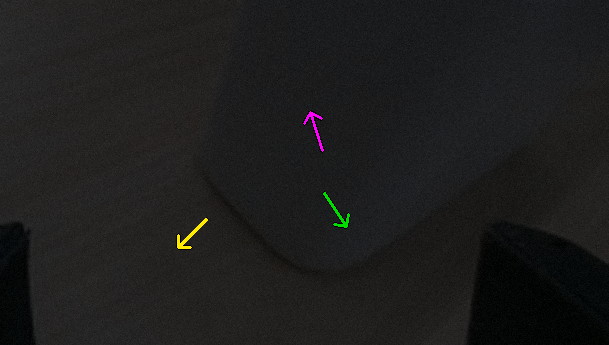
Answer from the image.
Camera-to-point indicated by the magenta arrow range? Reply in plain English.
From the look of it, the point indicated by the magenta arrow is 17.3 cm from the camera.

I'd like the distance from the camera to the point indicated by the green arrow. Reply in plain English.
The range from the camera to the point indicated by the green arrow is 19.2 cm.

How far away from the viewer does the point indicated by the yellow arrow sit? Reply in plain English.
The point indicated by the yellow arrow has a depth from the camera of 20.3 cm.

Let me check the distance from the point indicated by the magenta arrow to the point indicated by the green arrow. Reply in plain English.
The vector from the point indicated by the magenta arrow to the point indicated by the green arrow has a length of 3.8 cm.

